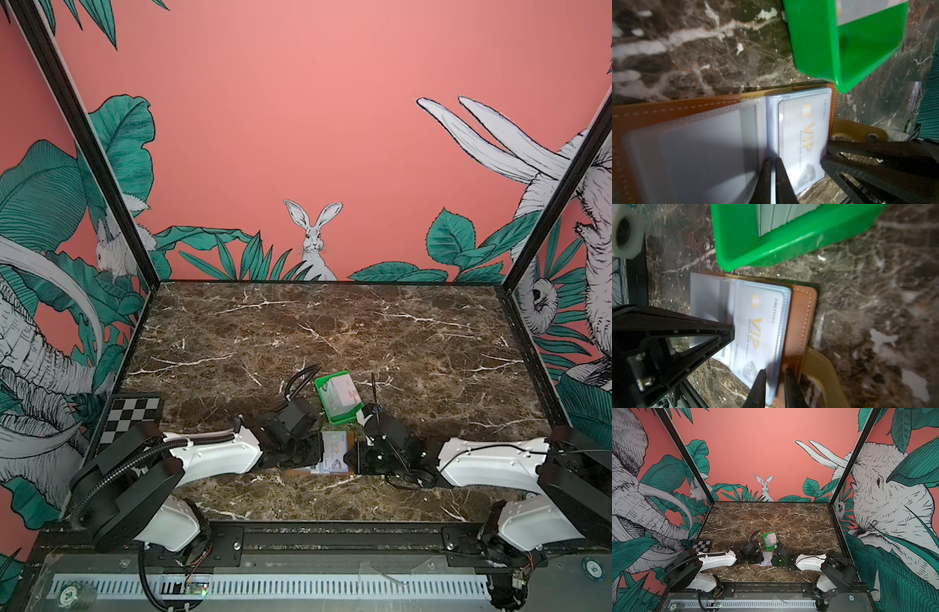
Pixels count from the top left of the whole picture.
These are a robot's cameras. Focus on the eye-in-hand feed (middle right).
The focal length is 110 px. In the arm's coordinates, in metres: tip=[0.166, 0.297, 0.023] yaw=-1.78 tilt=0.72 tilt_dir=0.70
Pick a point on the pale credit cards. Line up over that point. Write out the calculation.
Pale credit cards: pixel (788, 218)
Where the gripper would land: (773, 375)
Error right in the picture ≈ 0.013 m
Error up in the picture ≈ 0.113 m
Picture right, in the arm's axes = (cos(yaw), sin(yaw)) = (cos(-1.78), sin(-1.78)) = (-0.208, -0.978)
Picture up, in the arm's axes = (-sin(yaw), cos(yaw)) = (0.978, -0.208)
Move = error right * picture right + error up * picture up = 0.013 * (-0.208, -0.978) + 0.113 * (0.978, -0.208) = (0.108, -0.036) m
Goal = tip + move = (0.166, 0.297) + (0.108, -0.036) = (0.274, 0.261) m
Distance to move = sqrt(0.108^2 + (-0.036)^2) = 0.114 m
Lined up already (within 0.02 m)? 0.114 >= 0.02, so no
